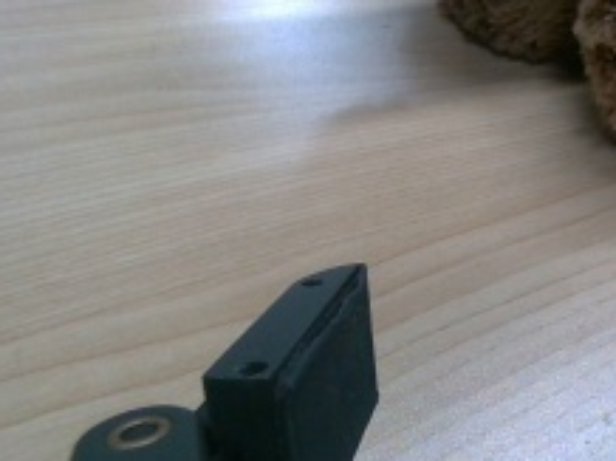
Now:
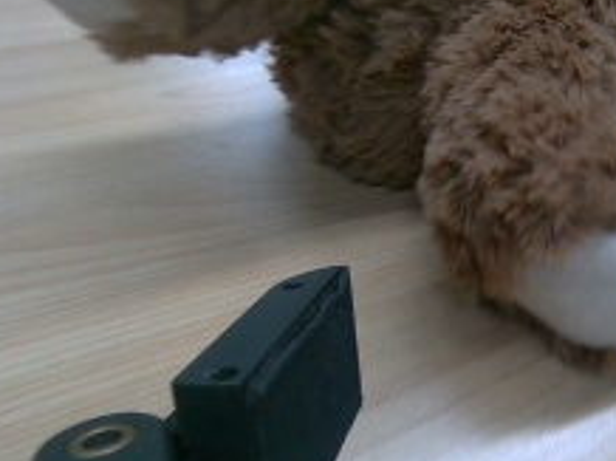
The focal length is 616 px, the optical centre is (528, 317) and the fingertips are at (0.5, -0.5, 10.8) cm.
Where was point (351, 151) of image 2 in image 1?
[503, 20]
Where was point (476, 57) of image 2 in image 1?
out of view
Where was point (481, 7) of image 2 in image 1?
out of view
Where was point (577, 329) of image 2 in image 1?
out of view
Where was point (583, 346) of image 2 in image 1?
out of view
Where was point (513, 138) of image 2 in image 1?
out of view
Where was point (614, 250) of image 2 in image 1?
out of view
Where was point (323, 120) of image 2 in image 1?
out of view
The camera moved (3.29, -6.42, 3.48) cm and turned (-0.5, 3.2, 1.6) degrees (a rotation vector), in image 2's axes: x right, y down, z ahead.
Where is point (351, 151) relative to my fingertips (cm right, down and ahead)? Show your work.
Match in image 1: (503, 20)
Lens distortion: small
Without the rotation = (503, 20) rotated by (0.5, -3.2, -1.6) degrees = (460, 13)
Disparity in y = 13 - 151 = -138 px
Pixels from centre = 13 - 317 = -304 px
Depth = (focal length * move down - pixels from centre * move ahead) / disparity = (616 * (-6.42) - (-304) * 3.48) / (-138) = (-3954.72 - (-1057.92)) / (-138) = -2896.8 / (-138) = 21.0 cm
Right of the camera = (x - centre x) * depth / focal length = (351 - 528) * 21.0 / 616 = -6.0 cm
Down from the camera = (y - centre y) * depth / focal length = (151 - 317) * 21.0 / 616 = -5.7 cm
From the fingertips = (right, down, depth) - fingertips = (-6.0, -5.7, 21.0) - (0.5, -0.5, 10.8) = (-6.5, -5.2, 10.2) cm
Would the fingertips close on that exact spot? no
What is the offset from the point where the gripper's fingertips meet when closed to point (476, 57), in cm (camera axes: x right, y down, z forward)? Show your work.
Match in image 1: out of view, so can't triangulate
Depth ~ 16.4 cm
Right of the camera = (x - centre x) * depth / focal length = (476 - 528) * 16.4 / 616 = -1.4 cm
Down from the camera = (y - centre y) * depth / focal length = (57 - 317) * 16.4 / 616 = -6.9 cm
From the fingertips = (right, down, depth) - fingertips = (-1.4, -6.9, 16.4) - (0.5, -0.5, 10.8) = (-1.9, -6.4, 5.6) cm
Would the fingertips close on that exact spot? no
